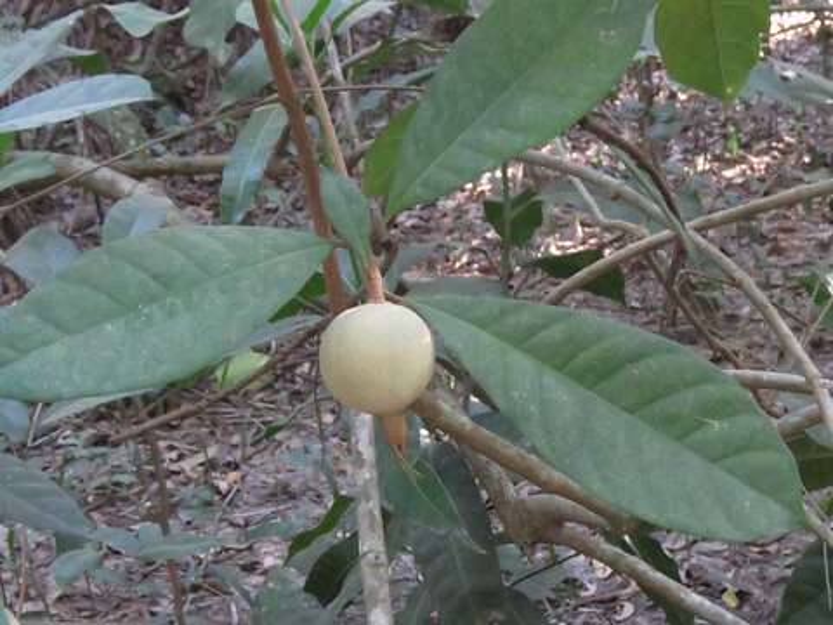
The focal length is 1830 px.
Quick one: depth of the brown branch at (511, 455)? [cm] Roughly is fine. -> 76
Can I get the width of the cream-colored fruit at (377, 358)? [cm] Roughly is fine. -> 3
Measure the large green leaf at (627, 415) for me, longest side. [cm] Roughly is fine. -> 14
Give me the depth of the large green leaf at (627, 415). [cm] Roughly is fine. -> 57
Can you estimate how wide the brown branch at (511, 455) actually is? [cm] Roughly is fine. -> 1
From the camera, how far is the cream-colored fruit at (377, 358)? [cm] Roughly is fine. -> 55
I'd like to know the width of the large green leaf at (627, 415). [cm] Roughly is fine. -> 5
